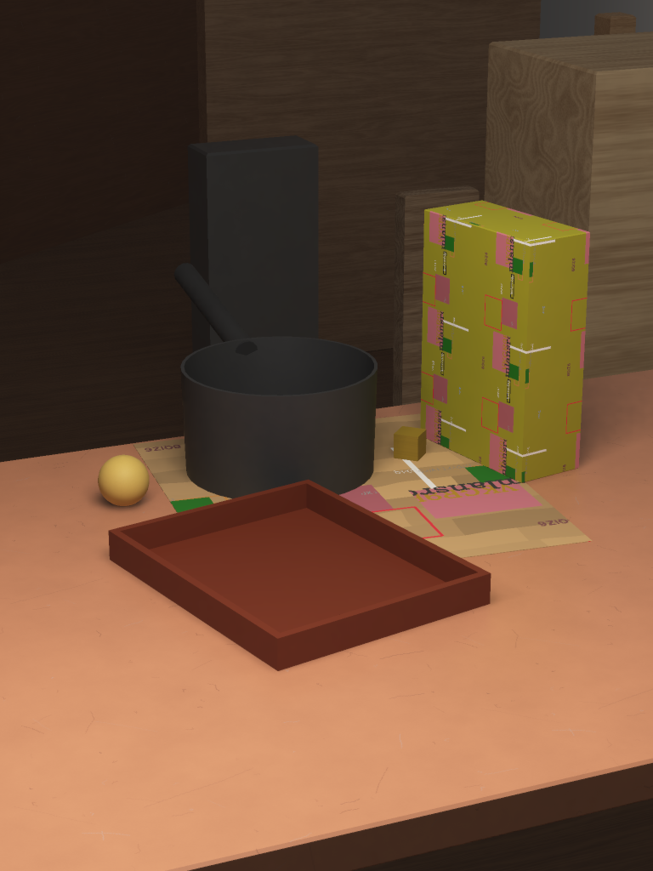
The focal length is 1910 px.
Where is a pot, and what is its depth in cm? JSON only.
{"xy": [274, 427], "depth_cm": 157.7}
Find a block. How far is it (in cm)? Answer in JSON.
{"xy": [410, 443], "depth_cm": 169.2}
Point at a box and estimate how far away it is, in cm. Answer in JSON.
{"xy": [503, 338], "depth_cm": 162.5}
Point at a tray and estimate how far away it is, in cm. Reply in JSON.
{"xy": [298, 572], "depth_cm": 146.0}
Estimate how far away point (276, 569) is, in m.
1.46
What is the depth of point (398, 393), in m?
3.32
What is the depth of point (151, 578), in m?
1.44
